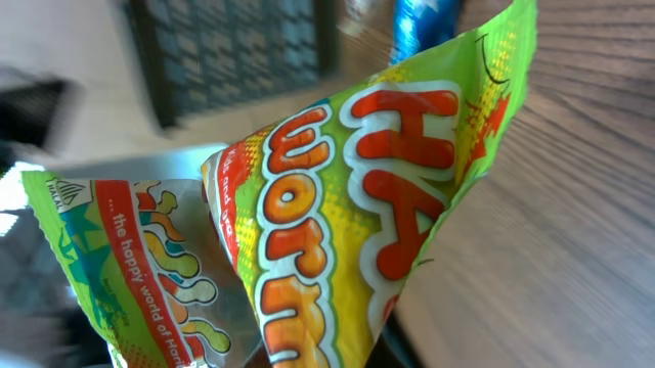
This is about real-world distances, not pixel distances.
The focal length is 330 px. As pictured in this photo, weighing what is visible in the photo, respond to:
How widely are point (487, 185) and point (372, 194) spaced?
216mm

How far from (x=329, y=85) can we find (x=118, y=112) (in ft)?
2.036

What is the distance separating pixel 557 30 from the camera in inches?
7.04

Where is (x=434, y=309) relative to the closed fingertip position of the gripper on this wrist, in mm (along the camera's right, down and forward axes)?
(122, 105, 270)

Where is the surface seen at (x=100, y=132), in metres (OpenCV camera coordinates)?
(-0.608, -0.137, 0.895)

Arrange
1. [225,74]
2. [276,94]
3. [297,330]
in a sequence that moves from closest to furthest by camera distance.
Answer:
[297,330]
[225,74]
[276,94]

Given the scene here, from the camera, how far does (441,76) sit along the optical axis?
0.248ft

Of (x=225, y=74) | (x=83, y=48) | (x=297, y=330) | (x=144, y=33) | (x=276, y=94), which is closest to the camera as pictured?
(x=297, y=330)

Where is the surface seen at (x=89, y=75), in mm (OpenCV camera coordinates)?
(-587, -269, 821)

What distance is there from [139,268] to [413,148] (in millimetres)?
92

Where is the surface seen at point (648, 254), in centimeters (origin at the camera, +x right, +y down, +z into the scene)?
(15.3, 3.4, 15.6)

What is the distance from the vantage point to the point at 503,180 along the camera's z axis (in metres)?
0.236

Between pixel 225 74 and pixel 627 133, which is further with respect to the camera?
pixel 225 74

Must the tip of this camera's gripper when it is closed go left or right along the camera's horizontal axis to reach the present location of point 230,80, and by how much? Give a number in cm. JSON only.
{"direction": "left", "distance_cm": 13.5}

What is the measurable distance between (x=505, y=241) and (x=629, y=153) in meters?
0.106

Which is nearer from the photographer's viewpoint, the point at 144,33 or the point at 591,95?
the point at 591,95

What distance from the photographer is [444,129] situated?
0.073 metres

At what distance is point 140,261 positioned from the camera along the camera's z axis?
0.105 metres

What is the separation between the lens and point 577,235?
0.617 feet

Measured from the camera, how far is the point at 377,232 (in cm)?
6.7

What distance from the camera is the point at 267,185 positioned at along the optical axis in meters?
0.079

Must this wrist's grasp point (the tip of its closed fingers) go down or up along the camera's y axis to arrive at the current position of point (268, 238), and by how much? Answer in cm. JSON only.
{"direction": "up", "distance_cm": 2.2}

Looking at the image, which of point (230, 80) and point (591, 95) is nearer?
point (591, 95)

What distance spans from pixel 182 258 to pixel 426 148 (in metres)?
0.084

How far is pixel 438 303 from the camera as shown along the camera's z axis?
1.165 feet

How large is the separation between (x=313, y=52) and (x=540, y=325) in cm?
42.1

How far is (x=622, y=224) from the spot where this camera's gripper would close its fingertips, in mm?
165
